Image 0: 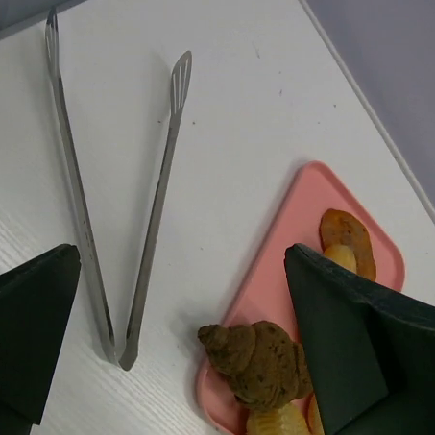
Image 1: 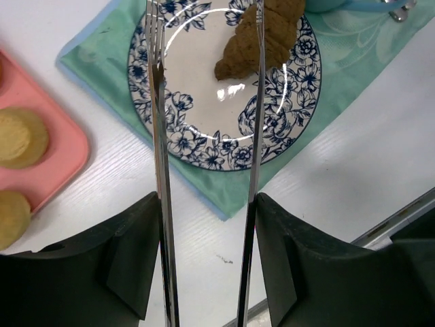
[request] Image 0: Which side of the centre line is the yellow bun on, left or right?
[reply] right
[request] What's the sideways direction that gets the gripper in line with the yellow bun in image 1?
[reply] left
